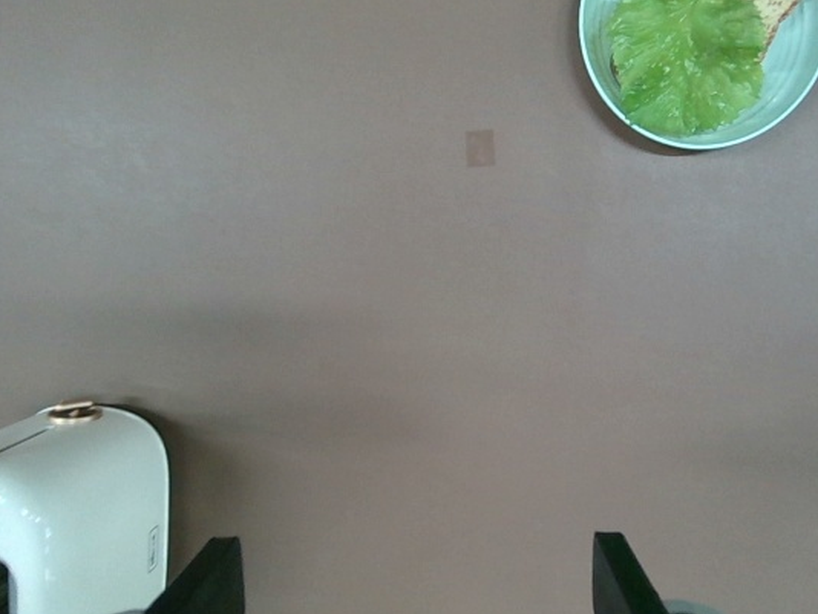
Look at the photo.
The toaster at 72,516: how far in front of the fingers, along the direction the hand points in inches? -> 9.6 inches.
Would you say the toaster at 72,516 is left or right of the gripper? -> Left.
